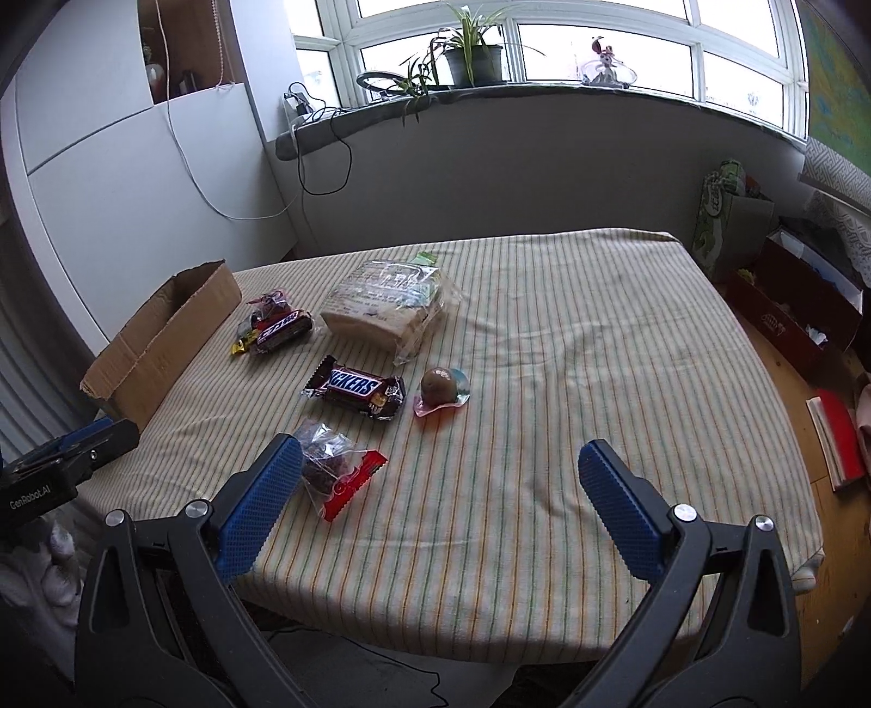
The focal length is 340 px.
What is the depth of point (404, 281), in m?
0.290
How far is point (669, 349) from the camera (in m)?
0.226
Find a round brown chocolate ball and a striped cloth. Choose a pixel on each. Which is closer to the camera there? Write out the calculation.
Round brown chocolate ball: at (436, 384), depth ≈ 23.1 cm
Striped cloth: at (473, 549), depth ≈ 15.8 cm
Comparison: 15.8 < 23.1
Closer to the camera: striped cloth
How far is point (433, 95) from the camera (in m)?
0.581
